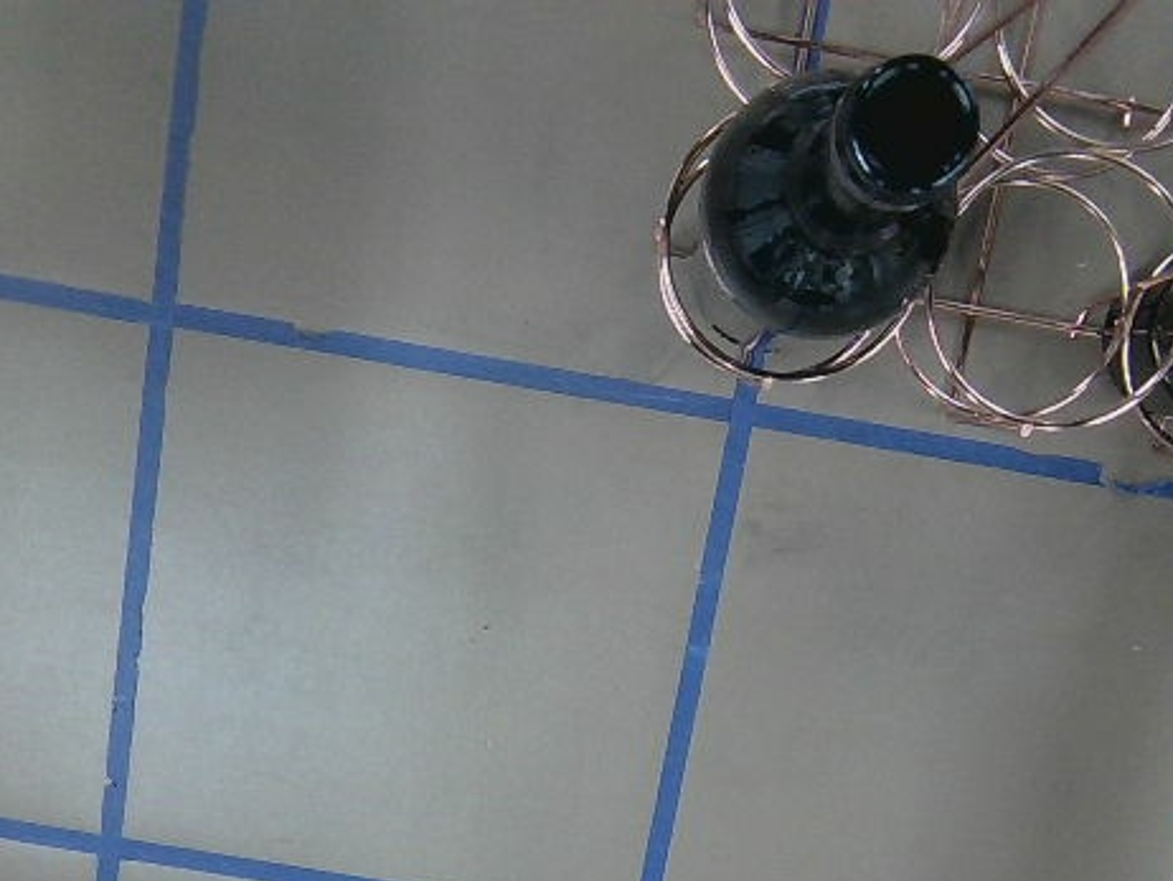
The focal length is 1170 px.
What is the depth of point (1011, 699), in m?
0.510
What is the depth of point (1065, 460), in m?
0.489
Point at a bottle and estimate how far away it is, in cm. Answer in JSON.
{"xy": [897, 140], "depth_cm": 23.0}
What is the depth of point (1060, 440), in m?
0.488
